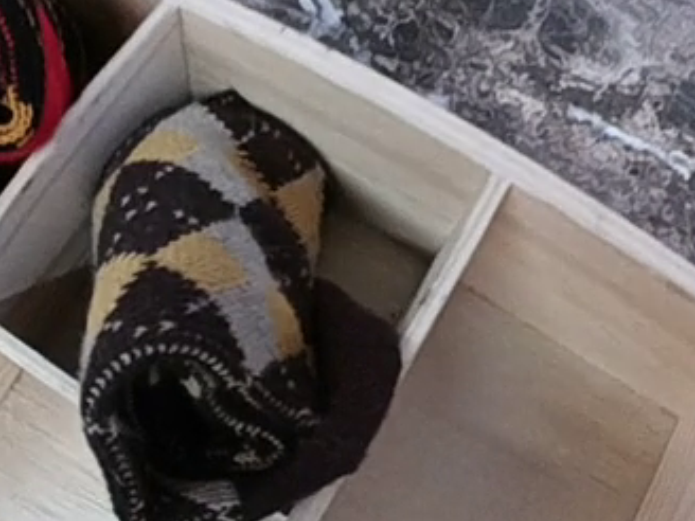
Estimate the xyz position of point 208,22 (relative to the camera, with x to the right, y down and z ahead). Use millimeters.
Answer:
(-27, -48, 139)

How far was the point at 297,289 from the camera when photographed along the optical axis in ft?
0.40

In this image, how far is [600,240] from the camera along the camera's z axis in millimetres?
132

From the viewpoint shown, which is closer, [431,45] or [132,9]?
[132,9]

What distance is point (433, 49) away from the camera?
207 millimetres

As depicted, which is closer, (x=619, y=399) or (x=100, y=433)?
(x=100, y=433)

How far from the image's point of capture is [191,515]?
96 mm

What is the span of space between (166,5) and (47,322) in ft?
0.25

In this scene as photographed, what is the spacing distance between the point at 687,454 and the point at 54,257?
5.97 inches

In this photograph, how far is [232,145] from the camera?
0.14 metres

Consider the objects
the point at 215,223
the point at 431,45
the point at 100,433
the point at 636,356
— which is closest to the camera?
the point at 100,433

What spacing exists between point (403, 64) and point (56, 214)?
0.11m

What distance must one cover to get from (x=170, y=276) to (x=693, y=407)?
0.13 meters

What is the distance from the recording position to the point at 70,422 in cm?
15.9

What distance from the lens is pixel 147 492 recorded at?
0.10 m

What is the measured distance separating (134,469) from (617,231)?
9.5cm

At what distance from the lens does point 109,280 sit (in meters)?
0.10

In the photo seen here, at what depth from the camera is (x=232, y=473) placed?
101 mm

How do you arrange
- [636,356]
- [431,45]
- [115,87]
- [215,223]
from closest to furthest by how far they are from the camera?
[215,223] < [115,87] < [636,356] < [431,45]

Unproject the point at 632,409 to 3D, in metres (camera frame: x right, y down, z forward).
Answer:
(0.072, 0.036, 0.171)

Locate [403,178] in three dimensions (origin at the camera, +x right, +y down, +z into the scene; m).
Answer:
(0.012, -0.017, 0.152)

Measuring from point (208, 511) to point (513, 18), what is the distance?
178 mm

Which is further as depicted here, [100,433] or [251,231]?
[251,231]
